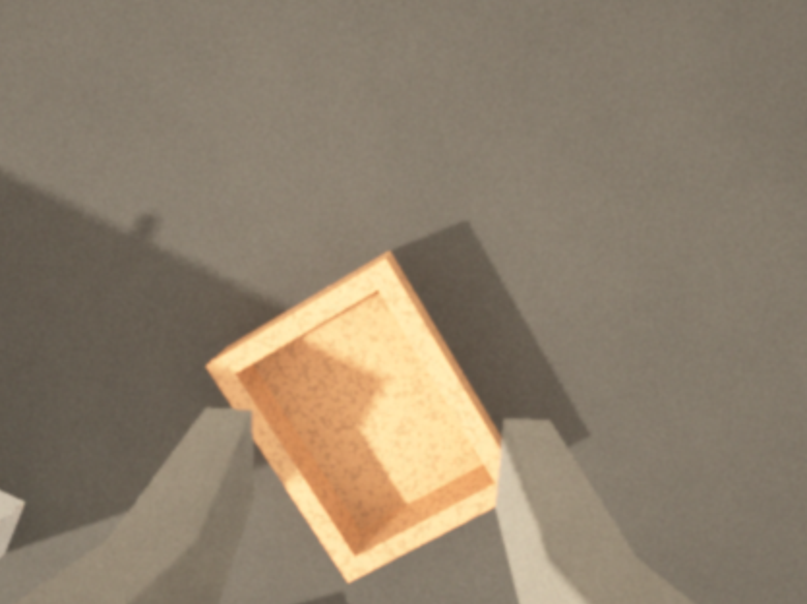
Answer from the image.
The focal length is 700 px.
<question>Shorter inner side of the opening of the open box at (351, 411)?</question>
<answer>1.9 inches</answer>
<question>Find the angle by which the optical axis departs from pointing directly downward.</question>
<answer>10°</answer>
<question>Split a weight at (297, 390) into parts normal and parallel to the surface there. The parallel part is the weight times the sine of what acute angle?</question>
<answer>0°</answer>
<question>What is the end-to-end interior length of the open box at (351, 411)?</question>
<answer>2.6 inches</answer>
